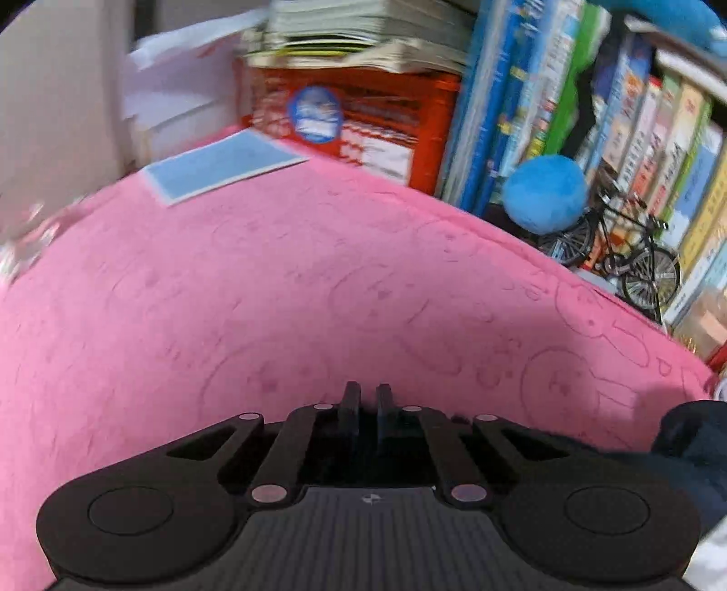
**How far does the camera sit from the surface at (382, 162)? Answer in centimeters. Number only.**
32.5

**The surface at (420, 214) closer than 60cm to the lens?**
yep

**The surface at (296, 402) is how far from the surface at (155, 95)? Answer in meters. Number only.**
0.458

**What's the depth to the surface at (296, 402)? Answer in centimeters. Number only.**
17.6

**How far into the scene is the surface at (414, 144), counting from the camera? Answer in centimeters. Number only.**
29.3

